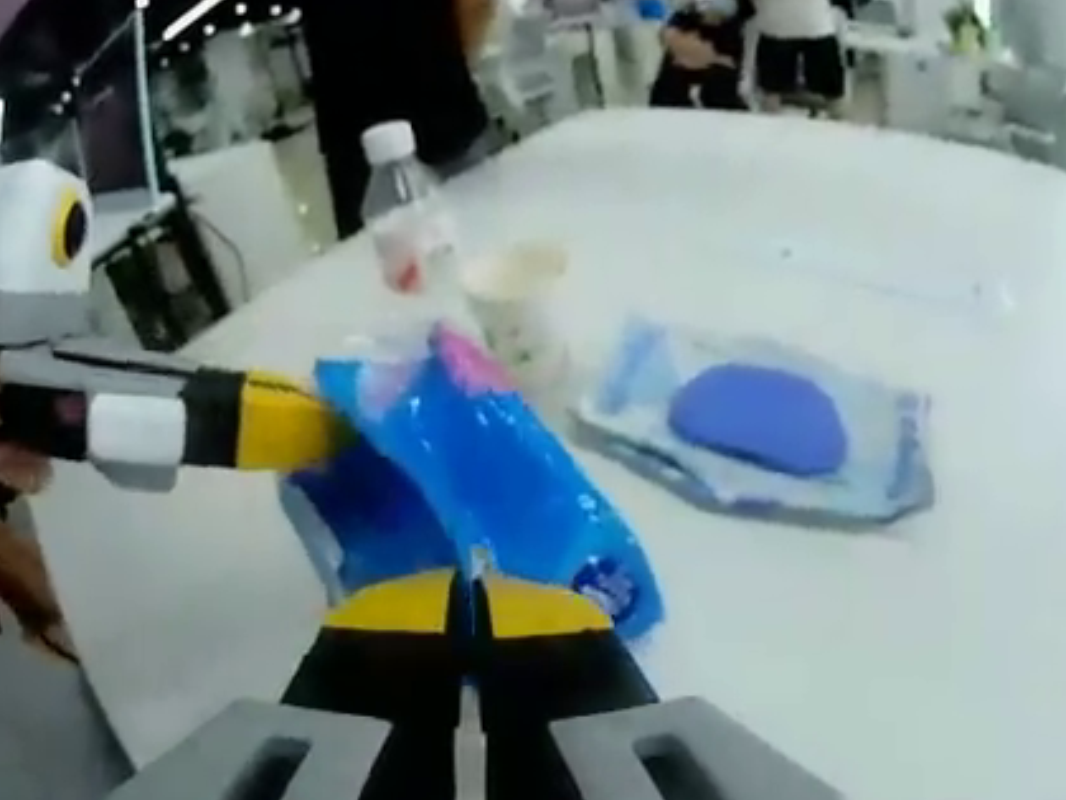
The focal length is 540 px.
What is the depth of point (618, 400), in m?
0.31
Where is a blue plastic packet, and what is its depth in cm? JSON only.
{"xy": [516, 509], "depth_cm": 14.9}
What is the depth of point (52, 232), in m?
0.14
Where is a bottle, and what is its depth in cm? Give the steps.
Position in the image: (404, 212)
Edges: (373, 127), (434, 294)
Span in pixels = sqrt((434 - 373)**2 + (294 - 127)**2) = 178 px
Real span ~ 12.0 cm
Depth = focal length * real span / span in pixels = 540 * 12.0 / 178 = 36.4 cm
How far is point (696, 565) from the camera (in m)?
0.22
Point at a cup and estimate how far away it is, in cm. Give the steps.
Position in the image: (511, 285)
Edges: (473, 317), (557, 317)
Span in pixels = 557 - 473 = 84 px
Real span ~ 5.1 cm
Depth = focal length * real span / span in pixels = 540 * 5.1 / 84 = 32.8 cm
